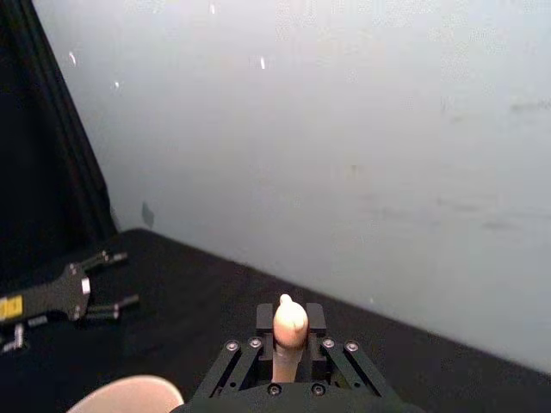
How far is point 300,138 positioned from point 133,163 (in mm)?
510

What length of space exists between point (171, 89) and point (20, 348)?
17.81 inches

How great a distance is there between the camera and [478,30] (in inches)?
11.74

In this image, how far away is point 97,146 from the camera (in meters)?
0.914

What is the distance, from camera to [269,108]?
0.483 metres

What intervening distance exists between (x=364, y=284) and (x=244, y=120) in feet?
1.008

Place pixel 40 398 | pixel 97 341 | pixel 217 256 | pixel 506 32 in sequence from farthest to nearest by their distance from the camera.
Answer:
pixel 217 256 > pixel 97 341 > pixel 40 398 > pixel 506 32

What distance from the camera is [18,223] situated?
0.892 meters

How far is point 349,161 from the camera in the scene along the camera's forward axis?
43.3cm

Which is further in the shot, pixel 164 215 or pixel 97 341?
pixel 164 215

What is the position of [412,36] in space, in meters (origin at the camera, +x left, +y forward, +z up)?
(-0.138, 0.333, 0.169)

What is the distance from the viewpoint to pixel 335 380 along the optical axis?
0.125 m

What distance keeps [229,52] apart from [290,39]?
113 millimetres

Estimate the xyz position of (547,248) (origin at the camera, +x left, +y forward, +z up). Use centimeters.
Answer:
(-26.7, 32.7, -4.0)

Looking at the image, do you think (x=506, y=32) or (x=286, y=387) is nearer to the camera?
(x=286, y=387)

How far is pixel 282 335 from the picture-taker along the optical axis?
144 millimetres

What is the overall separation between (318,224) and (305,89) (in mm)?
193

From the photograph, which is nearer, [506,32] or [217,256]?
[506,32]

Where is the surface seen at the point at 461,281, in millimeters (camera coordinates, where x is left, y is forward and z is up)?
(-221, 398, -89)

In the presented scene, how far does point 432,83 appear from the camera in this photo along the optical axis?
33.7cm

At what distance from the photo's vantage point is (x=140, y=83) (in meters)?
0.668

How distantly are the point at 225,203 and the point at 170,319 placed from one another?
22.4cm

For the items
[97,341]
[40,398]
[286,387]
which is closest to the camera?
[286,387]
